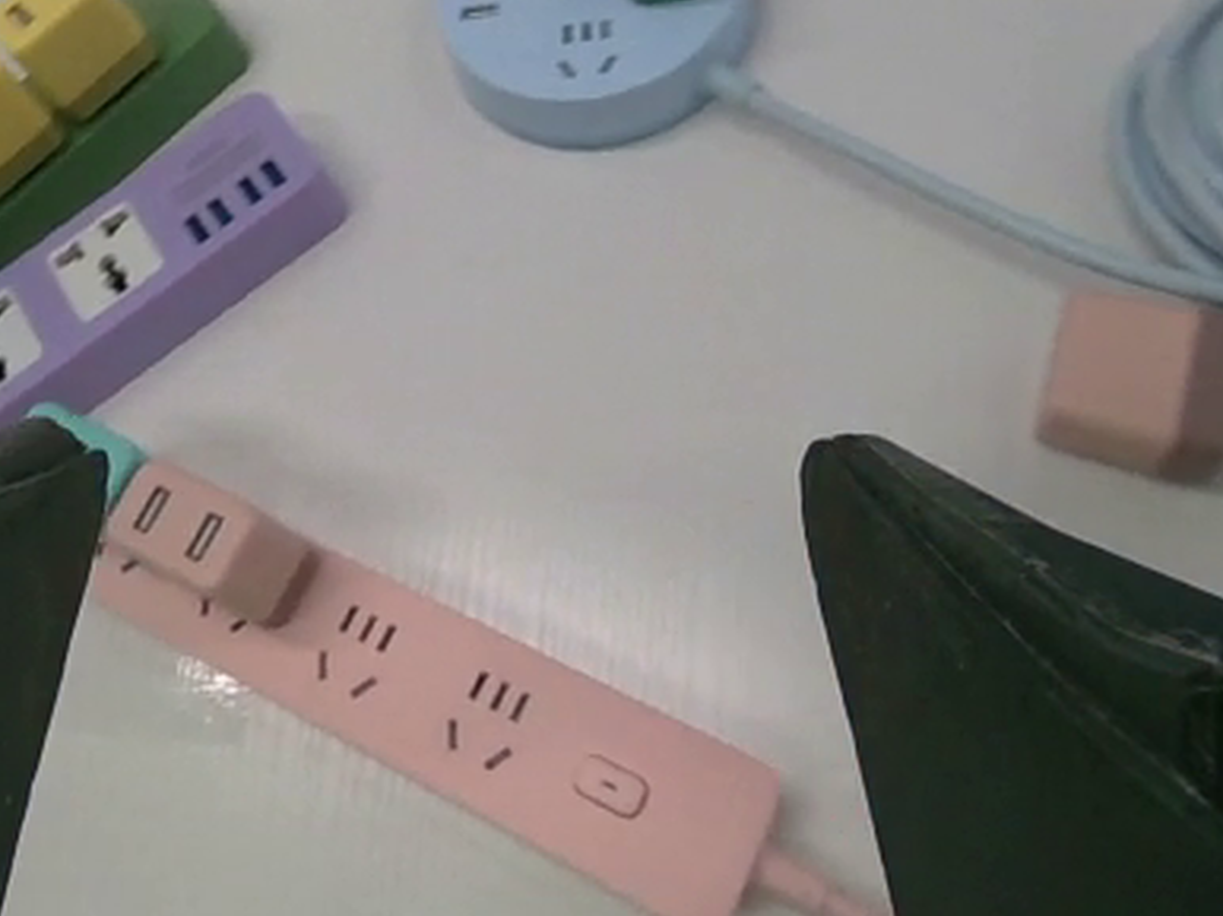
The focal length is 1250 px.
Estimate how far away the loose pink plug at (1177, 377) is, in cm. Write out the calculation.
True span ≈ 4.6 cm
Edges: (1156, 477), (1193, 307)
Span in pixels = √((1193 − 1156)² + (477 − 307)²) = 174 px
Depth = focal length × true span / span in pixels = 1250 × 4.6 / 174 = 33.0 cm
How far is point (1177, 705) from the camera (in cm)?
7.2
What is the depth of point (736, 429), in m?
0.369
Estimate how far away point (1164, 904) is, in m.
0.073
